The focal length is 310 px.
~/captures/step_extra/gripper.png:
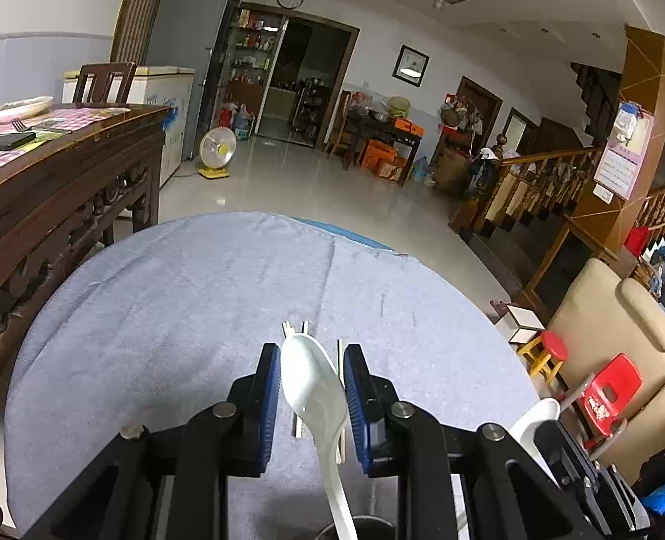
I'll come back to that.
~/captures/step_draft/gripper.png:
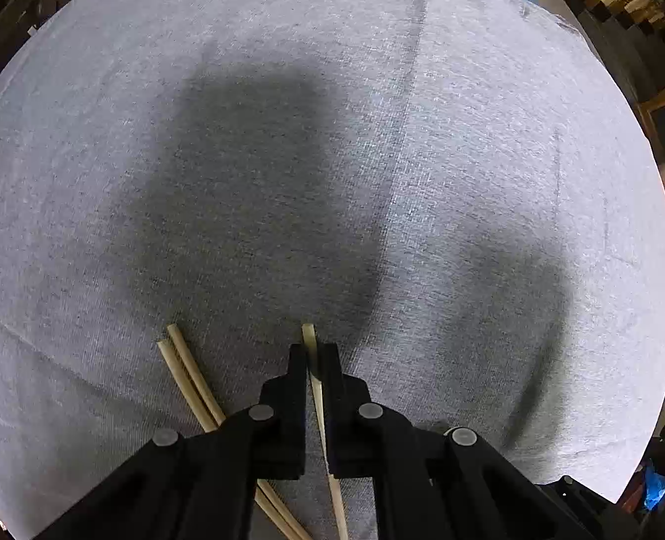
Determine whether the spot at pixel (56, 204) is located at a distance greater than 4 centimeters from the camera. Yes
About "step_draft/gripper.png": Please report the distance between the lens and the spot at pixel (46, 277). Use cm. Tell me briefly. It's about 9.0 centimeters away.
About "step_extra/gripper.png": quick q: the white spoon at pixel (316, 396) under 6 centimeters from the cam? No
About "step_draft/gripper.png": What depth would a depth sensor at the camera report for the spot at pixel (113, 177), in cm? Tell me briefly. It's 9.7 centimeters away.
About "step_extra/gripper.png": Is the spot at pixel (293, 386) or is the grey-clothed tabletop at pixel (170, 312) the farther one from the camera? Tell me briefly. The farther one is the grey-clothed tabletop at pixel (170, 312).
